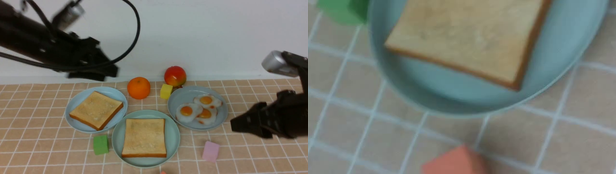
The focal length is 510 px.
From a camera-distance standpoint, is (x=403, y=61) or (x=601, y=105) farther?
(x=403, y=61)

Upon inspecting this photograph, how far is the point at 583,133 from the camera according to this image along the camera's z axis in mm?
350

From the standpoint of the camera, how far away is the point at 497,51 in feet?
1.217

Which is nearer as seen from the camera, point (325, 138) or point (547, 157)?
point (547, 157)

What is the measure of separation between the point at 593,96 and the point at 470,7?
4.37 inches

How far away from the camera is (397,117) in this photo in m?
0.404

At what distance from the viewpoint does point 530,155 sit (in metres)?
0.358

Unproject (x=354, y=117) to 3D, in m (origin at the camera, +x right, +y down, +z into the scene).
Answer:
(-0.090, 0.026, 0.419)

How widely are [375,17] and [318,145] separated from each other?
0.390ft

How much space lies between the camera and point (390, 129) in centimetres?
40.4

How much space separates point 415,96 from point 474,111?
5.2 cm

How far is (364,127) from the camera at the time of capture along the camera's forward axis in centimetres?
41.3

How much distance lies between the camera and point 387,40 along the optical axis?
40.8 cm

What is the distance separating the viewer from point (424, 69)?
1.335ft

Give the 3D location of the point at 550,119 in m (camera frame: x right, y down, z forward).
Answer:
(0.061, 0.023, 0.361)

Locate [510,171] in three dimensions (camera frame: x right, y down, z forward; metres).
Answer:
(0.034, 0.059, 0.359)

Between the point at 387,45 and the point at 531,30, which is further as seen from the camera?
the point at 387,45

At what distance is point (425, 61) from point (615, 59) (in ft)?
0.457

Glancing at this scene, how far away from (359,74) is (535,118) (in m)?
0.158

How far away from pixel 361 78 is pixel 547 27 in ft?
0.522

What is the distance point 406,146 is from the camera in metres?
0.394
